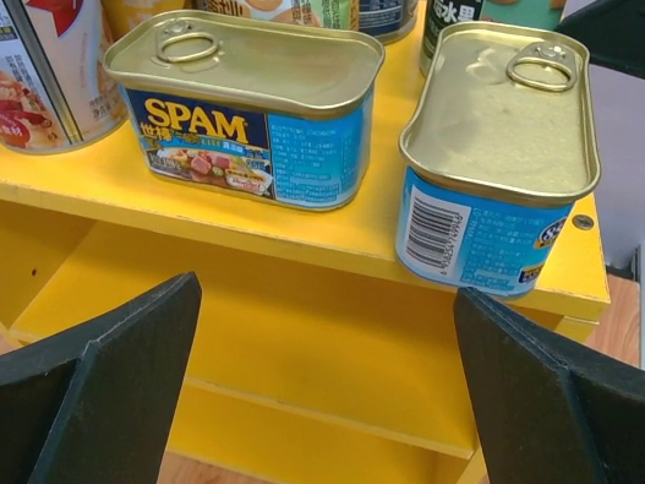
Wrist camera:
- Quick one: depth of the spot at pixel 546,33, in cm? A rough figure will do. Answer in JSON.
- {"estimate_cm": 18}
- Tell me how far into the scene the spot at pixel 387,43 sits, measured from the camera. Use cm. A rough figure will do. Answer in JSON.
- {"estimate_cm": 28}
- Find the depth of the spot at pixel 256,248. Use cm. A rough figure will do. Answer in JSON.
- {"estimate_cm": 19}
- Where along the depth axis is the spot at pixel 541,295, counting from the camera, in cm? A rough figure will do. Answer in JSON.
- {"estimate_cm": 16}
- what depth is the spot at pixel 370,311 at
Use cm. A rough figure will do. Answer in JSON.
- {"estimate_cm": 35}
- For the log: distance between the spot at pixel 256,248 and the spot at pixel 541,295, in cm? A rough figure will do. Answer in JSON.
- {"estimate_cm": 11}
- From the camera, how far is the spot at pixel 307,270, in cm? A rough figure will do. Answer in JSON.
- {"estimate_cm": 37}
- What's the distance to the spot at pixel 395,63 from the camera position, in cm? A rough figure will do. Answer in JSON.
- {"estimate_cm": 27}
